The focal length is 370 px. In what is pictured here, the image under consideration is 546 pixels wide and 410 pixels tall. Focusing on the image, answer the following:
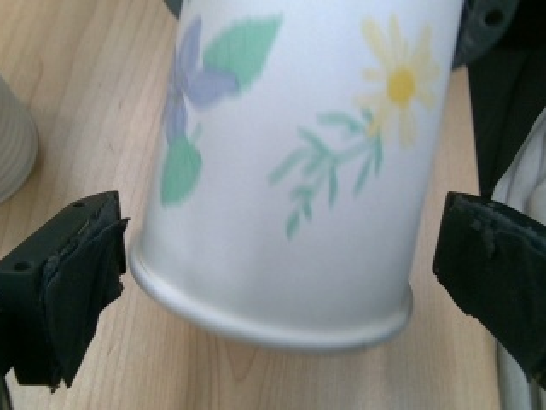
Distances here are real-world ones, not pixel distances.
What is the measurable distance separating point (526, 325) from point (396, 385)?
0.117m

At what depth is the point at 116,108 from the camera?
194 mm

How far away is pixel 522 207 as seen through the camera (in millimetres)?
225

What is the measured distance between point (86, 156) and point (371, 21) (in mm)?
164

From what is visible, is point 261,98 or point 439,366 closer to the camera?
point 261,98

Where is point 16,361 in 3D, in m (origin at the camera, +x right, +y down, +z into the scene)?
(-0.047, 0.029, 0.063)

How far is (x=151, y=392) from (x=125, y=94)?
0.150 metres

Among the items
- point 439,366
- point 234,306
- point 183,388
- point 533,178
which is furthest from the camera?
point 533,178

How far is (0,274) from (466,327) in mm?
203

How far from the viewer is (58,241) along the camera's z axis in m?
0.069

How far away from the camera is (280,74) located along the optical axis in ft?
0.209

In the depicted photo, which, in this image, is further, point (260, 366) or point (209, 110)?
point (260, 366)

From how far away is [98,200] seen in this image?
0.086 m

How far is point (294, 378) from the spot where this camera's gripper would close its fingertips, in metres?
0.097

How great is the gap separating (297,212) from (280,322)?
0.026 meters

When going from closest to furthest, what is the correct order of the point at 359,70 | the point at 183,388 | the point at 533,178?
the point at 359,70 < the point at 183,388 < the point at 533,178

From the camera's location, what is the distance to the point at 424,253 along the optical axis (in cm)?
20.3

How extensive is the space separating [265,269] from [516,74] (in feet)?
0.894

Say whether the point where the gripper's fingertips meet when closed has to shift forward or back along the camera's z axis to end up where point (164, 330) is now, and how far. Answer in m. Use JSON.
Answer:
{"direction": "forward", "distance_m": 0.053}

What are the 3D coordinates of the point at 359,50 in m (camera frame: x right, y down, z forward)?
(0.014, -0.026, 0.064)

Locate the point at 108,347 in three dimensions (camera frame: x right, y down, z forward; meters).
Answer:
(-0.073, 0.063, 0.158)

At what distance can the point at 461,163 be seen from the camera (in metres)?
0.226

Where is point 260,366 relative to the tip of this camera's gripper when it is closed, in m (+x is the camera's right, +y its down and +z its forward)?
(-0.007, 0.071, 0.056)

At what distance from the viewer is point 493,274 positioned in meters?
0.086

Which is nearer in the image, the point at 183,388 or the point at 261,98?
the point at 261,98

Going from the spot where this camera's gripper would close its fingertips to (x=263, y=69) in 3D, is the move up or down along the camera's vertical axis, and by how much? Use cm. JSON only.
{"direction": "up", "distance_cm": 2.5}

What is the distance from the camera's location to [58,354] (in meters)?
0.065
